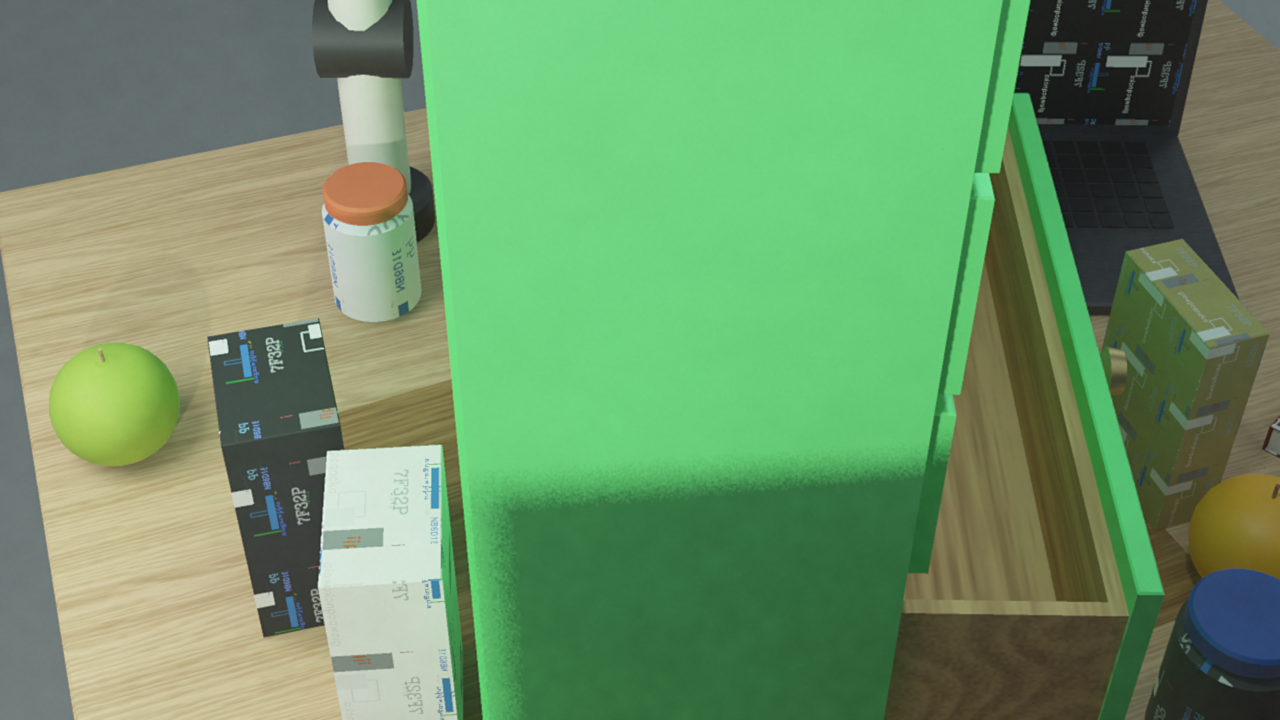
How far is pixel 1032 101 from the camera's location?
1383 millimetres

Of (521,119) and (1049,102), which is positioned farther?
(1049,102)

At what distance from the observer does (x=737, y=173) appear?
24.13 inches

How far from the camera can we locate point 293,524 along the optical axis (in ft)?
3.197

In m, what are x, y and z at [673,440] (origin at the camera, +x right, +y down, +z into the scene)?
(0.014, 0.033, 0.702)

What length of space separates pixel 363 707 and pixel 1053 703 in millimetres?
351

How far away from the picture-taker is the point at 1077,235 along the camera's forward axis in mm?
1301

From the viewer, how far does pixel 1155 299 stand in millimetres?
1037

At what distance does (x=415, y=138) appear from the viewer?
55.56 inches

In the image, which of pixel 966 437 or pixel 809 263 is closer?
pixel 809 263

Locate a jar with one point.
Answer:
(371,242)

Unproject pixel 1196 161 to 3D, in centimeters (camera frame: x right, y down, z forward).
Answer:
(44.6, -15.9, 139.3)

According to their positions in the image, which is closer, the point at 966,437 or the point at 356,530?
the point at 356,530

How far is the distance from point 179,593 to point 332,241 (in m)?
0.273

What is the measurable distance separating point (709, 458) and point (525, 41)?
0.680 ft

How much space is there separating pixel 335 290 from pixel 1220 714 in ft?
2.151

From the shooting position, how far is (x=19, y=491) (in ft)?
7.890

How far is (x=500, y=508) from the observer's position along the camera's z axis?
0.731m
